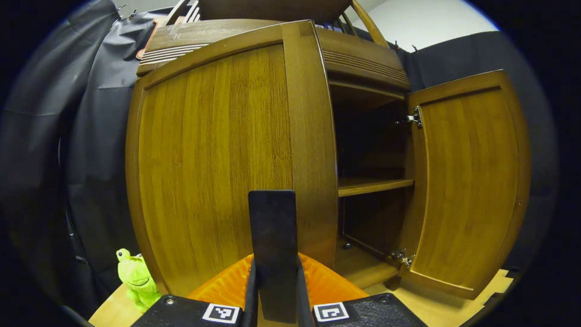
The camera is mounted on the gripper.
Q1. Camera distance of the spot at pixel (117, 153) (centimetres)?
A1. 41.8 centimetres

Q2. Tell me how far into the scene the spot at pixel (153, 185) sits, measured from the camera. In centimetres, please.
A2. 17.6 centimetres

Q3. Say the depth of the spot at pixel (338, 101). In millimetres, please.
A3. 414 millimetres

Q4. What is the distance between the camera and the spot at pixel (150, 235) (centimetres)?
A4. 18.4 centimetres

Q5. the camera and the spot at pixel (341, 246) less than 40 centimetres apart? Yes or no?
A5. no

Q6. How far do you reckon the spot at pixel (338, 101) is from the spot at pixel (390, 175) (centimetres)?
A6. 24.1 centimetres

